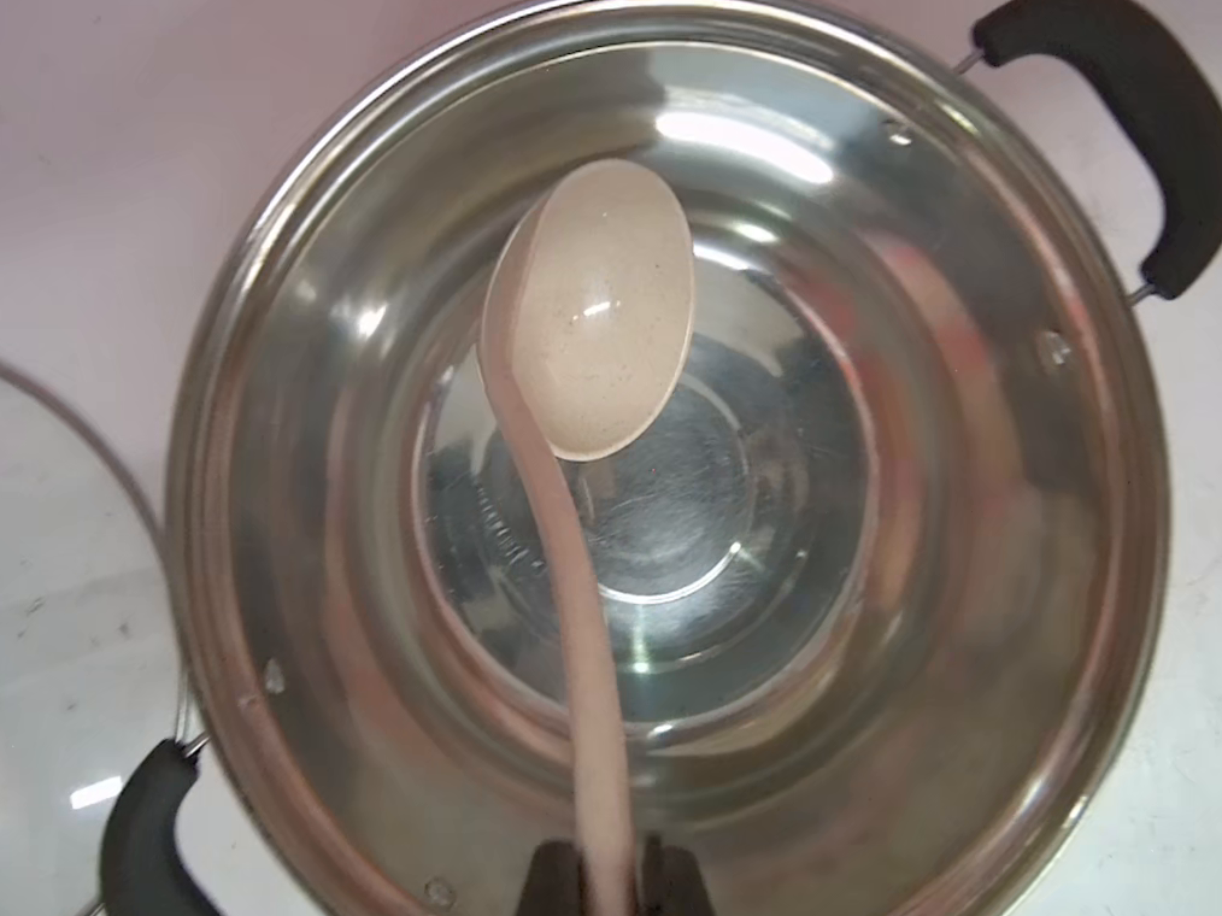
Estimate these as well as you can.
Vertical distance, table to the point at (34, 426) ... 0 millimetres
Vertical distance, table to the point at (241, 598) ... 102 millimetres
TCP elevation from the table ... 230 millimetres
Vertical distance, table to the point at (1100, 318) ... 108 millimetres
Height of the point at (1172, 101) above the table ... 119 millimetres
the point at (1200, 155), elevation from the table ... 117 millimetres
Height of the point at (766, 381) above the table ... 0 millimetres
